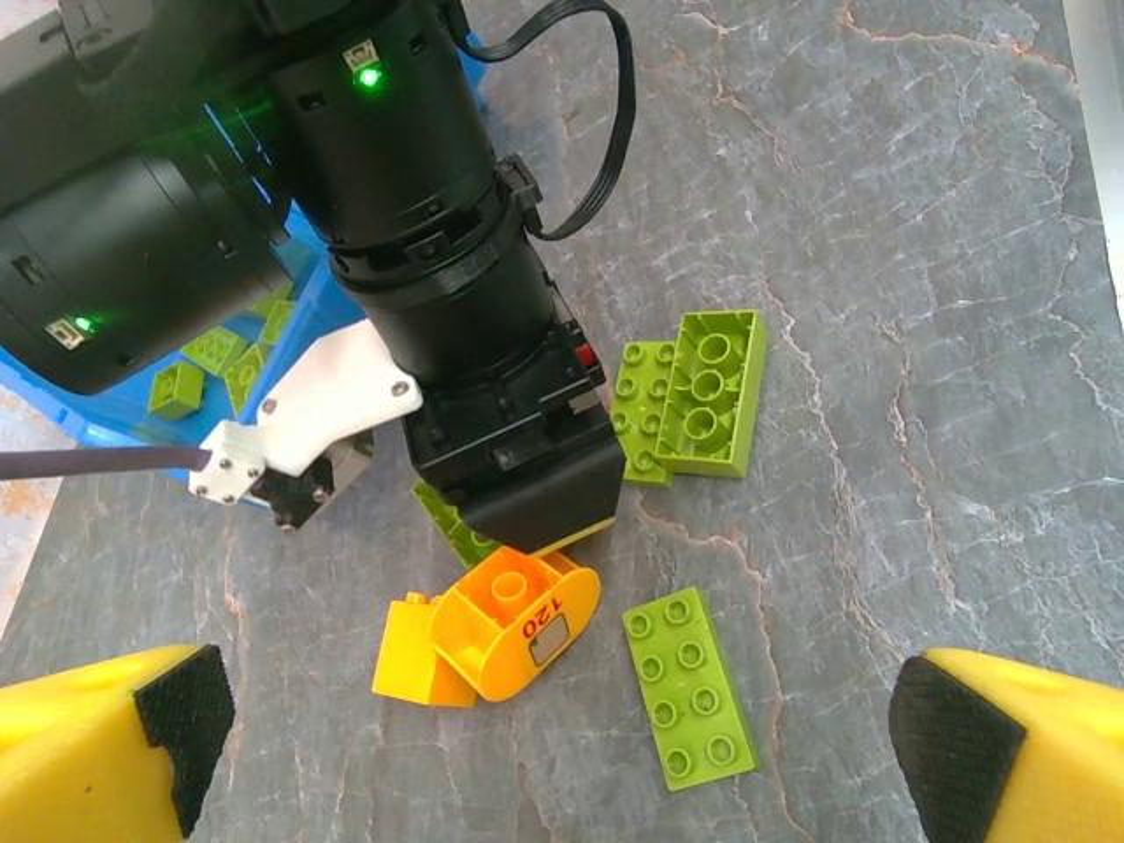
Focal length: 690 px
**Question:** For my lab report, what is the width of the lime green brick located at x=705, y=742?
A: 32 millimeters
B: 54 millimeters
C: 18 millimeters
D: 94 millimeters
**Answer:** A

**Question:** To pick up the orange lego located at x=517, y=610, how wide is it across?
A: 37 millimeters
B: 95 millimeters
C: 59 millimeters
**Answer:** C

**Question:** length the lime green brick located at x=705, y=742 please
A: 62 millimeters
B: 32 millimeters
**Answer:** A

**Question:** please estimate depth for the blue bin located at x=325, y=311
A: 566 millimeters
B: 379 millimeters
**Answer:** B

